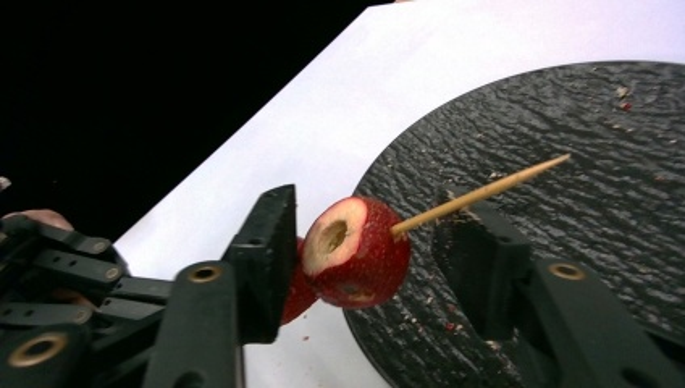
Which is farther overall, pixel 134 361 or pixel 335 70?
pixel 335 70

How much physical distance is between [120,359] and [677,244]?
18.2 centimetres

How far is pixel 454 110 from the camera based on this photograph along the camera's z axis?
0.786ft

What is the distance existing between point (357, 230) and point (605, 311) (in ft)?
0.170

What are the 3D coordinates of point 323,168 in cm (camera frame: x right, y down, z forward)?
(-1.6, -2.3, 32.1)

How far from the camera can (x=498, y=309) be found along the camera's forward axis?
0.246 feet

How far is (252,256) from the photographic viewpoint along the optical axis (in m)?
0.074

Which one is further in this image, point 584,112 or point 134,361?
point 584,112

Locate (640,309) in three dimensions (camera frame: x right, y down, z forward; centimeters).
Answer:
(10.9, 4.2, 12.7)

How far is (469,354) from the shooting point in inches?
5.67

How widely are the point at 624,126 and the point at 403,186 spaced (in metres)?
0.118

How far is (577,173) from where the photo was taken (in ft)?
0.572

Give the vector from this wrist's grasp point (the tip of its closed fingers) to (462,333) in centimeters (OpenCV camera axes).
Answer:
(4.4, 5.4, 4.0)

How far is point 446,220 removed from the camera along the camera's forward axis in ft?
0.311

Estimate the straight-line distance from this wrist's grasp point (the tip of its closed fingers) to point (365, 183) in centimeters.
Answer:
12.7

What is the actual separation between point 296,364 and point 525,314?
165 millimetres

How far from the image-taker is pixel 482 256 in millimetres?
78

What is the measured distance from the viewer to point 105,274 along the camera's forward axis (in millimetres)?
170

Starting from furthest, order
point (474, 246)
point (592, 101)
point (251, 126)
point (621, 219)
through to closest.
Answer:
point (251, 126), point (592, 101), point (621, 219), point (474, 246)

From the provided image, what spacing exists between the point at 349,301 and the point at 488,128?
0.565 feet

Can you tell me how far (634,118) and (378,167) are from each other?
0.458ft

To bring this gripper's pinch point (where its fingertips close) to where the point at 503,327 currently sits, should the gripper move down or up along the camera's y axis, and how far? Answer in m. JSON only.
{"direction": "down", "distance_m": 0.022}

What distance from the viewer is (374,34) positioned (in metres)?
0.459

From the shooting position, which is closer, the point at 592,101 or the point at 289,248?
the point at 289,248

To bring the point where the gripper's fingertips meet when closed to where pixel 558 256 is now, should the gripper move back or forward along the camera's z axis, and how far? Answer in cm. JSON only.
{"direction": "forward", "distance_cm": 4.3}

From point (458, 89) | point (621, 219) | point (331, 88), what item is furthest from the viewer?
point (331, 88)

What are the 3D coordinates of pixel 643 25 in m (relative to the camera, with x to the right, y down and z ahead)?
(0.198, -0.111, 0.230)
